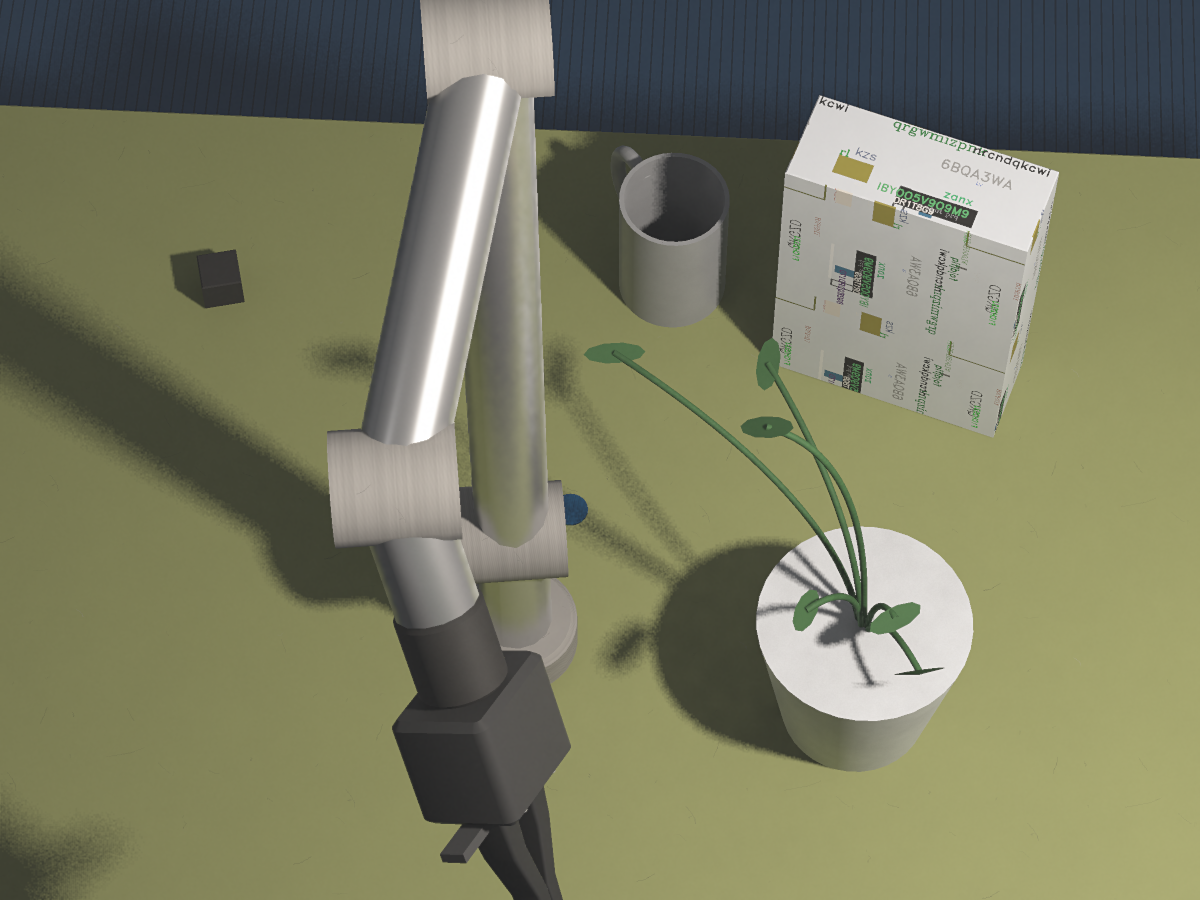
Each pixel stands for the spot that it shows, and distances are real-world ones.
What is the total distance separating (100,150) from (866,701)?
2.259 feet

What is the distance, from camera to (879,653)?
2218mm

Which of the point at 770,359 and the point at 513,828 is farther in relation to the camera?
the point at 770,359

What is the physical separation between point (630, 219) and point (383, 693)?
35.6 cm

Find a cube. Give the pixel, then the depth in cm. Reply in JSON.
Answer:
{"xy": [220, 278], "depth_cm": 245.0}

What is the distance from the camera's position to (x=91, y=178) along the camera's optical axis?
8.266 feet

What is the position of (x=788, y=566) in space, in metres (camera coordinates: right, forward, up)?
(0.113, 2.246, -0.070)

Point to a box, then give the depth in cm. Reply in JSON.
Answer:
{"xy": [909, 264], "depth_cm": 228.3}

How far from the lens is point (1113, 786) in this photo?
230.2 centimetres

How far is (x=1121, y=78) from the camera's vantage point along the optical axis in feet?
11.985

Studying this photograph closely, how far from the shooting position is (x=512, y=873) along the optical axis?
6.312ft

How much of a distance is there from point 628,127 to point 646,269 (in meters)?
1.234

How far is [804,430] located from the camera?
2178mm

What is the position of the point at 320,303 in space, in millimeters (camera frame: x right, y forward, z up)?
(-184, 2472, 97)

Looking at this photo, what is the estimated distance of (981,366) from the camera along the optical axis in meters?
2.352

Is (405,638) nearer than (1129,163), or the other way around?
(405,638)

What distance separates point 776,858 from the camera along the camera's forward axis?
2280 mm

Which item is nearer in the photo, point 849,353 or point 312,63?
point 849,353

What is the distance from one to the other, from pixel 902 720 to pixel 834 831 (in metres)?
0.113
